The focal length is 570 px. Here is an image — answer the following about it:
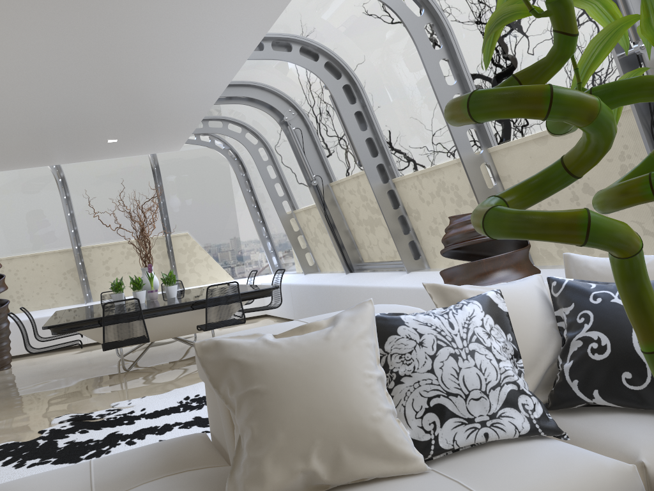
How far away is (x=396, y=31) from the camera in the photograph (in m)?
4.94

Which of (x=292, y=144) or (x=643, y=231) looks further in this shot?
(x=292, y=144)

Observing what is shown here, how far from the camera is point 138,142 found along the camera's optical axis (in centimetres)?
777

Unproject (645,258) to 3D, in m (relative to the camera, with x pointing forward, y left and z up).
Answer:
(2.23, -1.25, -0.05)

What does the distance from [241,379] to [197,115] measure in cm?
560

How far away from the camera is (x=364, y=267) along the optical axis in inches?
287

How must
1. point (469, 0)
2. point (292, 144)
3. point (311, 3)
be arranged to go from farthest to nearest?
1. point (292, 144)
2. point (311, 3)
3. point (469, 0)

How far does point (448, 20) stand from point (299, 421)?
377 centimetres

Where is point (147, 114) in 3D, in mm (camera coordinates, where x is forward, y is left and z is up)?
(6421, 2038, 1481)

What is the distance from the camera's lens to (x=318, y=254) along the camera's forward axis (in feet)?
28.5

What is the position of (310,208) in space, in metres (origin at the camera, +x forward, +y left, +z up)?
(8.17, 0.24, 0.54)

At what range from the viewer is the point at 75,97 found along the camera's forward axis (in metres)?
5.44

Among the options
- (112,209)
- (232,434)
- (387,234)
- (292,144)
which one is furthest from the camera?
(112,209)

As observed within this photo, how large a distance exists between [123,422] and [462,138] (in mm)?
3488

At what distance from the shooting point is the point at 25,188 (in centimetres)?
953

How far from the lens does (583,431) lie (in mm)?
1785

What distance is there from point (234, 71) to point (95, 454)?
349 centimetres

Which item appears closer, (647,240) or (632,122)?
(632,122)

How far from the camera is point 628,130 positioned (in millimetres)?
3456

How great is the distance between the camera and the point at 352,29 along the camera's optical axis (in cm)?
526

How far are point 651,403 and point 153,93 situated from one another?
5189mm

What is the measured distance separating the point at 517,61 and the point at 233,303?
407 cm

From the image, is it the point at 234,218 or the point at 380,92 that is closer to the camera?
the point at 380,92
